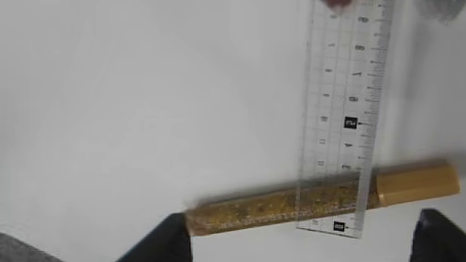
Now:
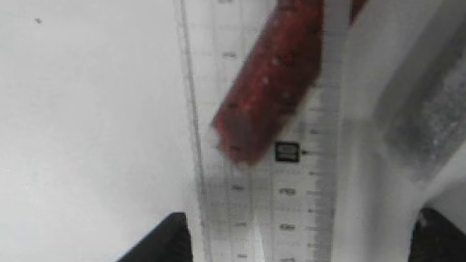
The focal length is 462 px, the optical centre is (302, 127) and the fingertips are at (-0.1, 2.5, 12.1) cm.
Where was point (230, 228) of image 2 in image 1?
[323, 47]
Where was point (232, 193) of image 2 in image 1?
[329, 21]
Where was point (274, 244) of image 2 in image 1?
[350, 61]
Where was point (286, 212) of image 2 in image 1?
[360, 35]
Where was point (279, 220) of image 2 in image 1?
[355, 41]
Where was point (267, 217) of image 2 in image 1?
[348, 39]
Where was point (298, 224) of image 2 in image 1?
[367, 45]
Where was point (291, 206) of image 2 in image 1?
[363, 31]
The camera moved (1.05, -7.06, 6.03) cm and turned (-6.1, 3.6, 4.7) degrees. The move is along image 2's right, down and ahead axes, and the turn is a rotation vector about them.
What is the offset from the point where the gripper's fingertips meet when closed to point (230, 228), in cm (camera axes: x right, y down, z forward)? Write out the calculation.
Same point in image 1: (323, 47)
Lens distortion: small
With the camera's turn undone = (323, 47) rotated by (6.1, -3.6, -4.7) degrees = (285, -5)
Parallax in y = -5 − 228 = -233 px
Pixels from centre = -5 − 127 = -132 px
Depth = (focal length × move down − pixels from centre × move ahead) ÷ parallax = (462 × (-7.06) − (-132) × 6.03) ÷ (-233) = (-3261.72 − (-795.96)) ÷ (-233) = -2465.76 ÷ (-233) = 10.6 cm
Right of the camera = (x − centre x) × depth ÷ focal length = (230 − 302) × 10.6 ÷ 462 = -1.7 cm
Down from the camera = (y − centre y) × depth ÷ focal length = (228 − 127) × 10.6 ÷ 462 = 2.3 cm
Offset = (right, down, depth) − fingertips = (-1.7, 2.3, 10.6) − (-0.1, 2.5, 12.1) = (-1.6, -0.2, -1.5) cm
Between the fingers? yes
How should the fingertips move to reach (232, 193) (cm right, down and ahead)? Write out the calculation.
Same point in image 1: (329, 21)
Lens distortion: small
With the camera's turn undone = (329, 21) rotated by (6.1, -3.6, -4.7) degrees = (289, -33)
Parallax in y = -33 − 193 = -226 px
Pixels from centre = -33 − 127 = -160 px
Depth = (focal length × move down − pixels from centre × move ahead) ÷ parallax = (462 × (-7.06) − (-160) × 6.03) ÷ (-226) = (-3261.72 − (-964.8)) ÷ (-226) = -2296.92 ÷ (-226) = 10.2 cm
Right of the camera = (x − centre x) × depth ÷ focal length = (232 − 302) × 10.2 ÷ 462 = -1.5 cm
Down from the camera = (y − centre y) × depth ÷ focal length = (193 − 127) × 10.2 ÷ 462 = 1.5 cm
Offset = (right, down, depth) − fingertips = (-1.5, 1.5, 10.2) − (-0.1, 2.5, 12.1) = (-1.4, -1.0, -1.9) cm
Between the fingers? maybe
